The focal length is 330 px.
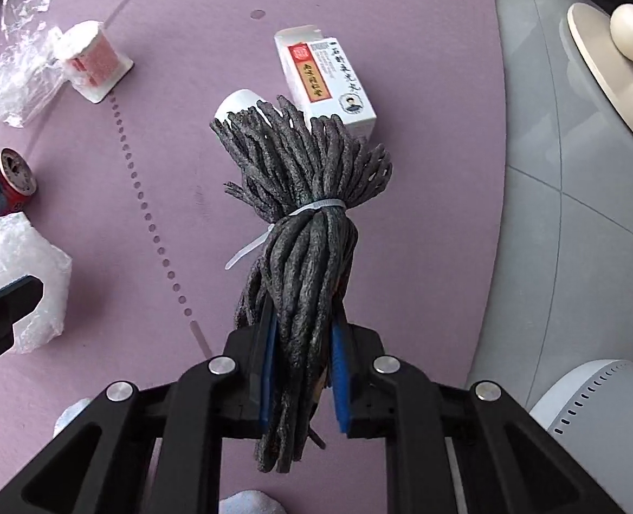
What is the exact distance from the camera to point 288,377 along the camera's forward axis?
99mm

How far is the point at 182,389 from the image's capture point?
68mm

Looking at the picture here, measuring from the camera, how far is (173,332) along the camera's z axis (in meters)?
0.24

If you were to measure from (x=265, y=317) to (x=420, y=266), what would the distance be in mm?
192

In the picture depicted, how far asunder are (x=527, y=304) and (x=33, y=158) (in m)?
0.53

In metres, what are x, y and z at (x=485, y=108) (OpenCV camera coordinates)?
(0.179, -0.150, 0.291)

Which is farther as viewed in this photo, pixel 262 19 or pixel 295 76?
pixel 262 19

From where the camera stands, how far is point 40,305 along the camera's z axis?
19.0cm

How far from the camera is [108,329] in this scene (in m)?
0.24

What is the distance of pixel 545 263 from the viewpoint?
0.937 ft

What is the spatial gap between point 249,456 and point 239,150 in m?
0.24

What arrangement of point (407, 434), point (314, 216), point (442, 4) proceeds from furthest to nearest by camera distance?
point (442, 4) → point (314, 216) → point (407, 434)

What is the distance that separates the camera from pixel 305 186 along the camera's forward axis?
0.12 metres

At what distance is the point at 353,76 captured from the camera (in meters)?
0.23

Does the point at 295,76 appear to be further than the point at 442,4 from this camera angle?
No

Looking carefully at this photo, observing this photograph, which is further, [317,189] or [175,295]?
[175,295]

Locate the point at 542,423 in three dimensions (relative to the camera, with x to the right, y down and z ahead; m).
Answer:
(0.210, 0.162, 0.229)

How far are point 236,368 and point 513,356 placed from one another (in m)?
0.29

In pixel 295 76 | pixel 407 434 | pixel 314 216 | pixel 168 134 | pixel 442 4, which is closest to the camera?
pixel 407 434

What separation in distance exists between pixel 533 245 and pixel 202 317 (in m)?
0.32

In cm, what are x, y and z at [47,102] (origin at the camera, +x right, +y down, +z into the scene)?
(-30.0, -16.2, 25.0)

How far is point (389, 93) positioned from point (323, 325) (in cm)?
26.4

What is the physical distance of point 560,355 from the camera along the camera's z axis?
0.903 ft
